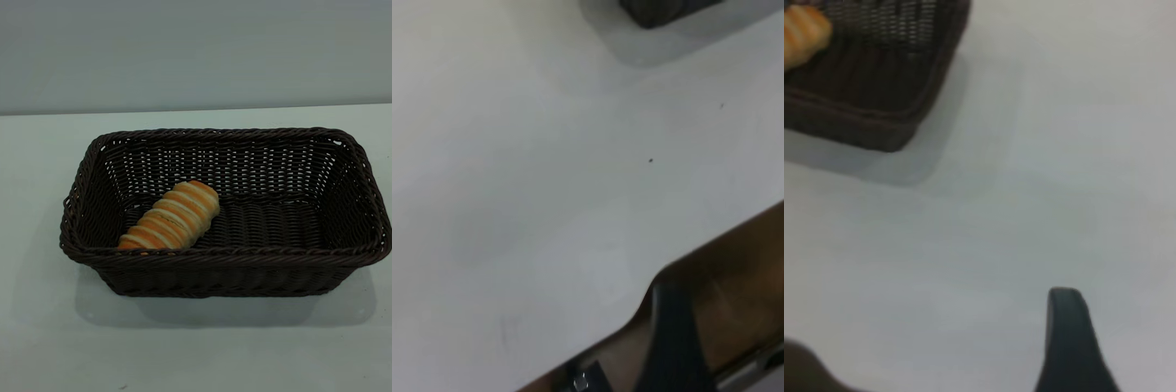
1. How far does the basket near 888,114 lie from the point of view of this shot, in millimeters?
413mm
2. What depth does the camera see the spot at pixel 1046,62 at, in millimeters?
594mm
3. How far from the basket near 888,114 is the spot at pixel 862,121, in millimeters?
23mm
4. distance from camera to the spot at pixel 784,258, in millimeters?
450mm
5. what's the real distance the spot at pixel 784,258 to the spot at pixel 1046,62
Use millimeters.
364mm
6. What's the range from the camera to the spot at pixel 795,149, in millimeters?
508mm
